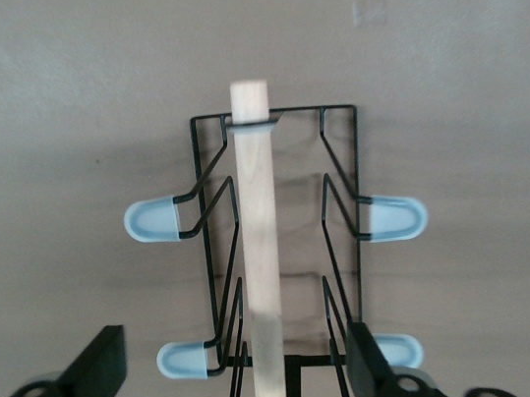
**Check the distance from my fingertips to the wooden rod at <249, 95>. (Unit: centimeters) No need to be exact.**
10 centimeters

